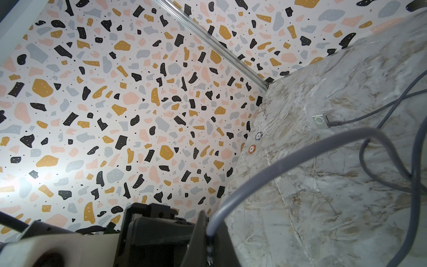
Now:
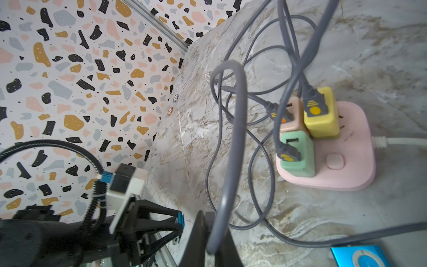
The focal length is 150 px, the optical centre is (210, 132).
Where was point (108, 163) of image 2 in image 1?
[186, 194]
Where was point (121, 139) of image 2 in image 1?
[199, 171]
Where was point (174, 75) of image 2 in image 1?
[251, 111]
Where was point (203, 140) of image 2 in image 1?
[321, 196]
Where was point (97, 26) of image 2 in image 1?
[195, 72]
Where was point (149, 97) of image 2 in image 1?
[227, 133]
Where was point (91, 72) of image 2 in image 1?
[185, 110]
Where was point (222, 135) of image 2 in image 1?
[363, 197]
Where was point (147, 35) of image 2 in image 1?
[232, 77]
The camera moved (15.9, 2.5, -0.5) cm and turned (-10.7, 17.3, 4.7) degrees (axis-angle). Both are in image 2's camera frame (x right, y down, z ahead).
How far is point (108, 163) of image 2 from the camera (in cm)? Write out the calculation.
Match in image 1: (186, 194)
Lens distortion: small
Without the rotation = (186, 194) rotated by (10.7, -17.3, -4.7) degrees = (143, 171)
Disparity in x = 143 − 108 = 35 px
Pixels from centre = 143 − 210 = -67 px
Depth = (focal length × move right − pixels from centre × move ahead) ÷ disparity = (150 × 15.9 − (-67) × (-0.5)) ÷ 35 = (2385 − 33.5) ÷ 35 = 2351.5 ÷ 35 = 67.2 cm
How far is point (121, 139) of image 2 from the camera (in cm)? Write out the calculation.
Match in image 1: (199, 171)
Lens distortion: small
Without the rotation = (199, 171) rotated by (10.7, -17.3, -4.7) degrees = (154, 146)
Disparity in x = 154 − 121 = 33 px
Pixels from centre = 154 − 210 = -56 px
Depth = (focal length × move right − pixels from centre × move ahead) ÷ disparity = (150 × 15.9 − (-56) × (-0.5)) ÷ 33 = (2385 − 28) ÷ 33 = 2357 ÷ 33 = 71.4 cm
